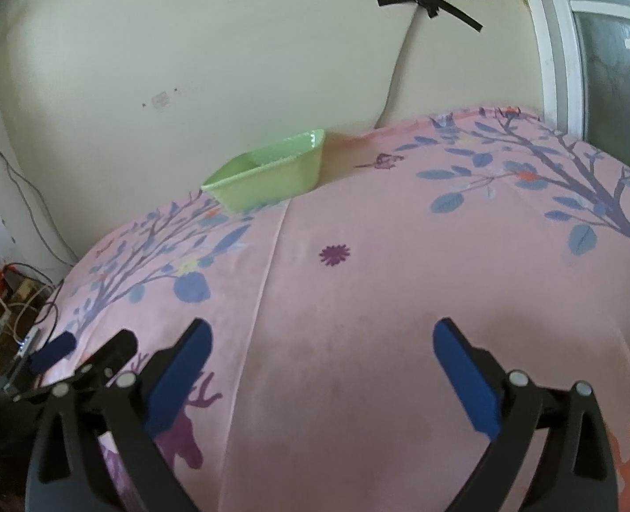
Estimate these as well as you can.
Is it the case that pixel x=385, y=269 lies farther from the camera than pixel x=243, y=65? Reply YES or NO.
NO
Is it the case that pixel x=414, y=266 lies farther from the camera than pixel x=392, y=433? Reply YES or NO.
YES
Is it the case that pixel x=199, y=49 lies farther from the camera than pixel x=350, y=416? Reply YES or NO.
YES
